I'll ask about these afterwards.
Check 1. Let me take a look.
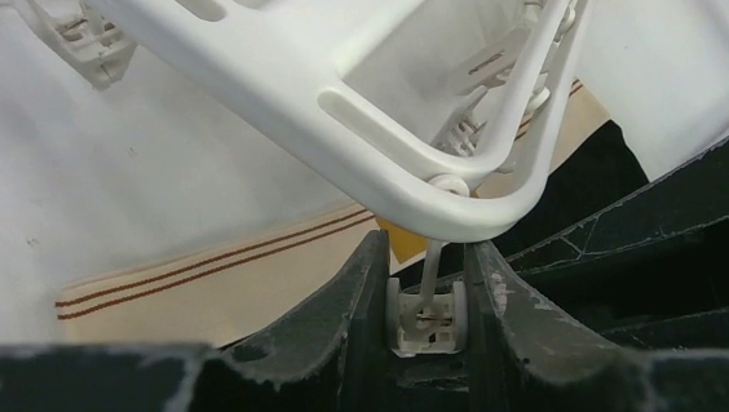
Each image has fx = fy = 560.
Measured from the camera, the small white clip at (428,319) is 0.143 meters away.
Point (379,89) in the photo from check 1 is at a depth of 0.268 meters.
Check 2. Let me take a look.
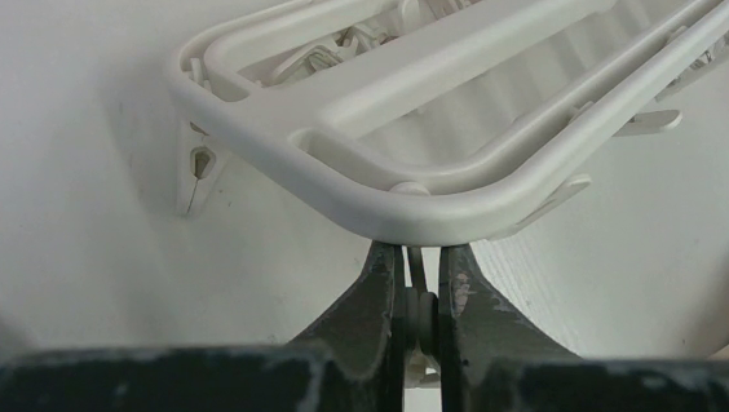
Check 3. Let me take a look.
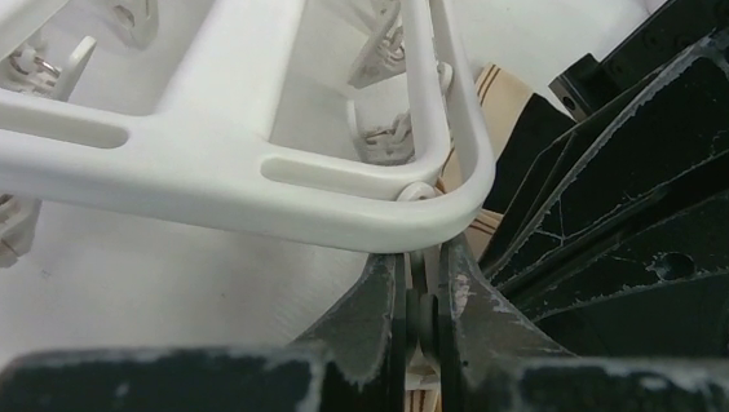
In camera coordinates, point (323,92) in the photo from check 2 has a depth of 0.152 meters.
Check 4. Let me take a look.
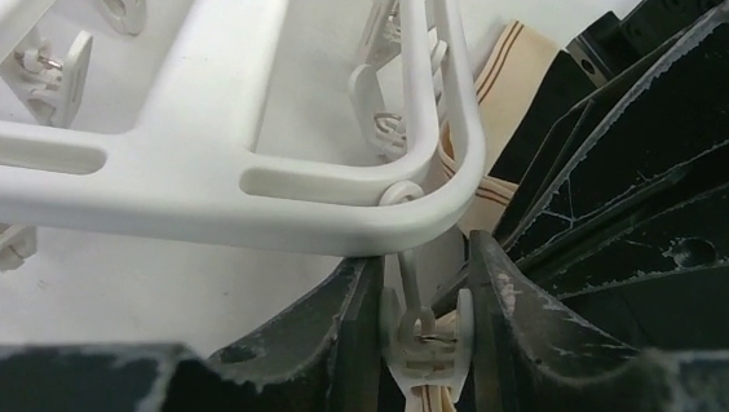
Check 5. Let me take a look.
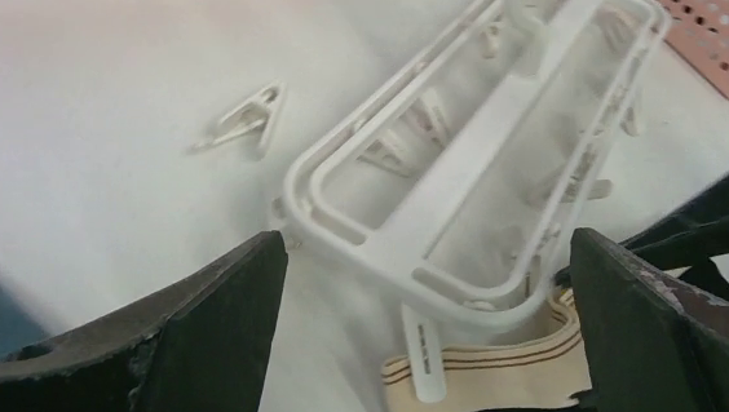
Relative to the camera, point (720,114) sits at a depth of 0.459 meters.
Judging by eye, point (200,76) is 0.345 meters from the camera.
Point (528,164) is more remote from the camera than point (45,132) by 0.069 meters.
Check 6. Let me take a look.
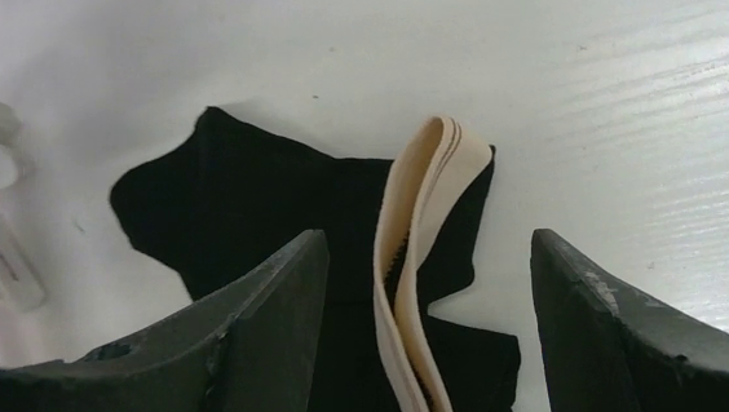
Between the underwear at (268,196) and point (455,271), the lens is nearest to point (455,271).
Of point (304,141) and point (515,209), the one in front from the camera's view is point (515,209).
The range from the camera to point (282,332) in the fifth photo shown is 0.287 meters.
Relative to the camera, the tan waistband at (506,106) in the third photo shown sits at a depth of 0.331 meters.
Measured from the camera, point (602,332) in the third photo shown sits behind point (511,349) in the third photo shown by 0.212 meters.
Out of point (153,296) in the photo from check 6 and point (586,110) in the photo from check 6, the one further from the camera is point (153,296) in the photo from check 6.
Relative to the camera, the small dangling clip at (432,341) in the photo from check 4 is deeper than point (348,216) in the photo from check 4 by 0.021 meters.
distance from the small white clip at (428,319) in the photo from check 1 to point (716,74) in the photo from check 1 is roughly 0.396 meters
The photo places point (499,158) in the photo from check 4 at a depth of 0.280 meters.
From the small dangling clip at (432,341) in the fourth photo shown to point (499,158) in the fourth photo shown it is 0.162 meters.
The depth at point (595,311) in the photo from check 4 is 0.261 meters.
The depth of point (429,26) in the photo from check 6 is 0.214 meters.
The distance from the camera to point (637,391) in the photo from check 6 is 0.068 meters.
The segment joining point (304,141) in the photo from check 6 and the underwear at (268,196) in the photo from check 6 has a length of 0.028 meters.
